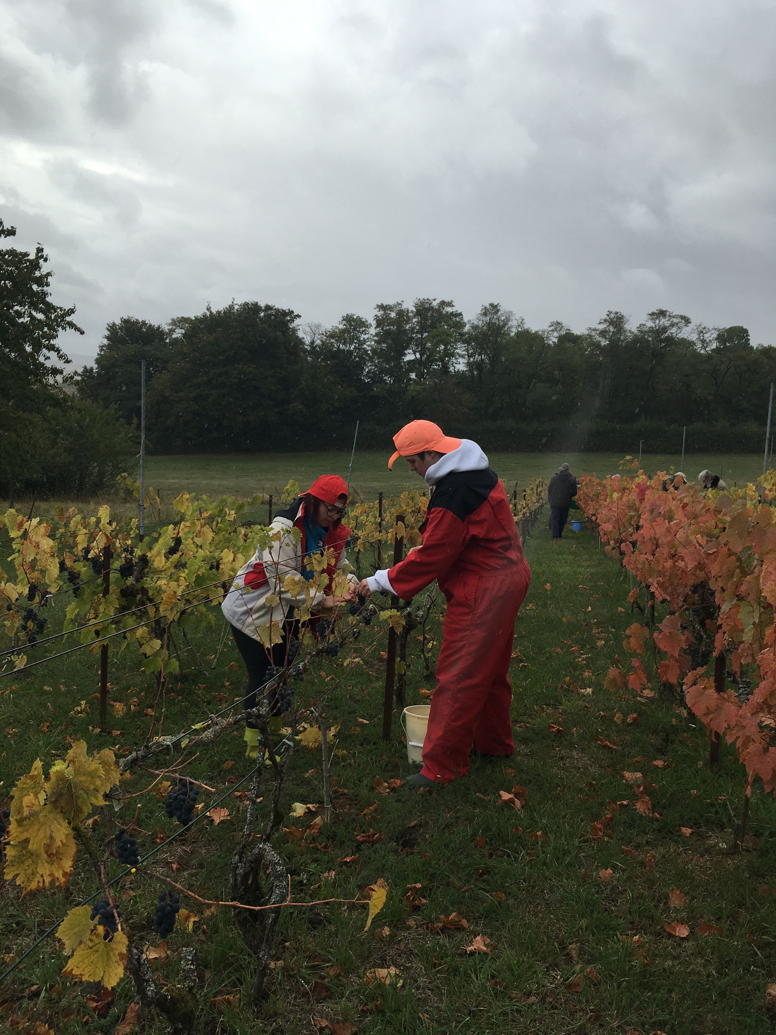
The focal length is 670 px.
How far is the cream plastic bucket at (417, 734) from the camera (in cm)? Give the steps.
Edge pixels: (417, 705), (417, 763)
Actual size ≈ 30.6 cm
Size in the image = 763 - 705 = 58 px
Depth = focal length * actual size / size in the image = 670 * 30.6 / 58 = 353.5 cm
